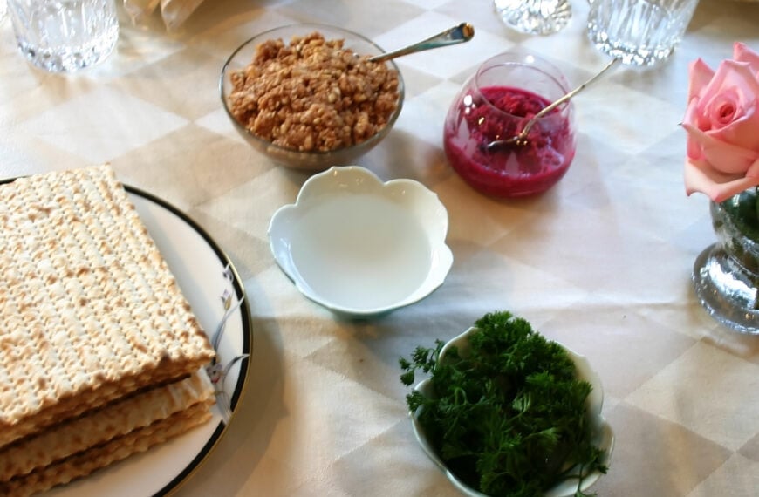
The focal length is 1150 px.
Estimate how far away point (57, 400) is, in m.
0.617
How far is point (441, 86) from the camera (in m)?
0.904
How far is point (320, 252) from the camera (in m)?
0.754
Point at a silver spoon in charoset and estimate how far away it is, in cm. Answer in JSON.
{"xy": [432, 42], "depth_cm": 83.9}
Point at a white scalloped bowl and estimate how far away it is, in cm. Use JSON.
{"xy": [361, 241], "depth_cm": 76.7}
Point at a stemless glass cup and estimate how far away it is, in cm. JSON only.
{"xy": [506, 119], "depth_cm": 78.8}
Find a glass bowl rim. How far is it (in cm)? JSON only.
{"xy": [313, 152], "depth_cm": 77.6}
